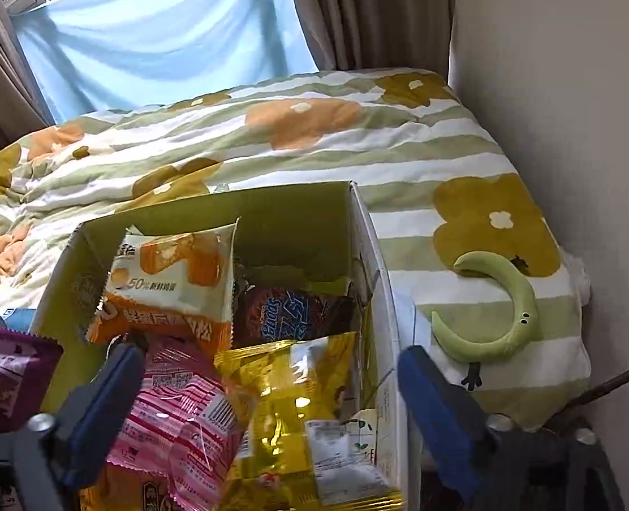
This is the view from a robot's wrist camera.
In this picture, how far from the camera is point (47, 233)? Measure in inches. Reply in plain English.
Measured from the camera, point (47, 233) is 29.6 in away.
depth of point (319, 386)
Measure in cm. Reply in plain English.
From the viewpoint of this photo, point (319, 386) is 15.1 cm away.
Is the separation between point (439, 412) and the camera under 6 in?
Yes
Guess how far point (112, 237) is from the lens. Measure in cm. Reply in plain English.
The distance from the camera to point (112, 237) is 26.8 cm.
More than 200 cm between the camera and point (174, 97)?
No
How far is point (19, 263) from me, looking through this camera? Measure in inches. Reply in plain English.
In camera coordinates, point (19, 263) has a depth of 27.9 in.
